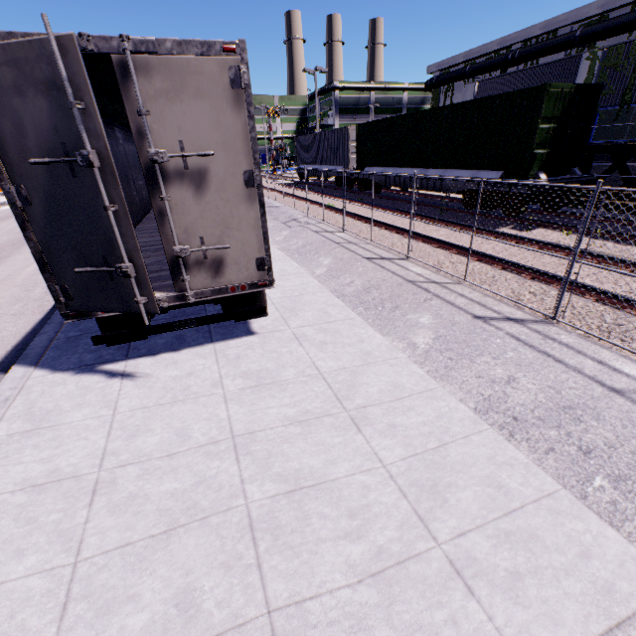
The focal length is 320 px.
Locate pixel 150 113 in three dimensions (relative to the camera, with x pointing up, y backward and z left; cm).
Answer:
(222, -346, 182)

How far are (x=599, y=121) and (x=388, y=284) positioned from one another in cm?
1812

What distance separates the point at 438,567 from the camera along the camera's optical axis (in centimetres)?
220

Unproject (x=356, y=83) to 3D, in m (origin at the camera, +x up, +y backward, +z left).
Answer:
(46.64, -63.38, -7.62)

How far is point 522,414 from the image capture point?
367 cm

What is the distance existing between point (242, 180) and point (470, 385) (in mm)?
3965

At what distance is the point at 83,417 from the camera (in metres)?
3.69

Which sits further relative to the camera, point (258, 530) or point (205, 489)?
point (205, 489)

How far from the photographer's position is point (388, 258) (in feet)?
29.5

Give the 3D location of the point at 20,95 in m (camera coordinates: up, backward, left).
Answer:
(2.02, -2.89, 2.71)

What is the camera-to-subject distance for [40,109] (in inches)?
115

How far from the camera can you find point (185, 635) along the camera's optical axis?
1950 mm

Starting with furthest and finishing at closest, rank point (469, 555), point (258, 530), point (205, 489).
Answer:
point (205, 489)
point (258, 530)
point (469, 555)

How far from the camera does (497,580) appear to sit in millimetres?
2117

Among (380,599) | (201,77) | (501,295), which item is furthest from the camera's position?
(501,295)

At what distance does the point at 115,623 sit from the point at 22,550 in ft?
3.54

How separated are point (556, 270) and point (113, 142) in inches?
443

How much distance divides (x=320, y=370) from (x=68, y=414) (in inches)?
121

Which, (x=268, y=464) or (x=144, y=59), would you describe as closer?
(x=268, y=464)

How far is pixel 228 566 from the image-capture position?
7.44 ft

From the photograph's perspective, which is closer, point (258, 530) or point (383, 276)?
point (258, 530)

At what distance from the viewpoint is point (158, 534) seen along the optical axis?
2.49 m

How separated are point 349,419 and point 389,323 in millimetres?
3137
